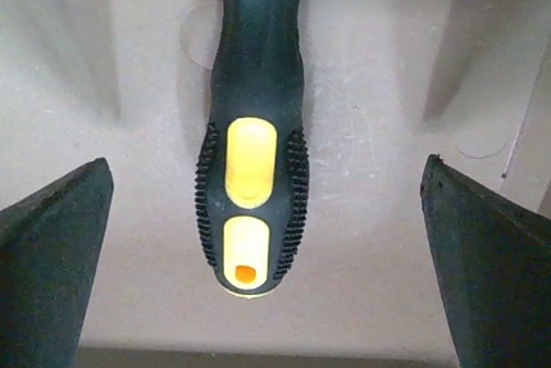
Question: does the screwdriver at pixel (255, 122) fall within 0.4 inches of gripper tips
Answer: no

